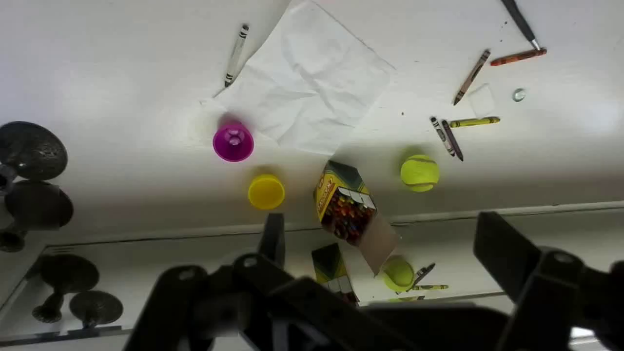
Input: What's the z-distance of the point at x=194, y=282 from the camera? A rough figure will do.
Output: About 10 centimeters
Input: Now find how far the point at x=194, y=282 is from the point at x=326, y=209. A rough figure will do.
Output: About 46 centimeters
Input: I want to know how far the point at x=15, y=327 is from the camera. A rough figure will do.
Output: About 58 centimeters
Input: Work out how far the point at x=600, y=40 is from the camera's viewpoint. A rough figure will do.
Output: About 57 centimeters
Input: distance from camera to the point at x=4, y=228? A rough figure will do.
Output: About 57 centimeters
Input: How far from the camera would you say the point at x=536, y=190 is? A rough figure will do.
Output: About 72 centimeters
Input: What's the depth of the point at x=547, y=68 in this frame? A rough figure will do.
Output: About 58 centimeters
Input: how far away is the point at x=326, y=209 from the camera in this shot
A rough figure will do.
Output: About 56 centimeters
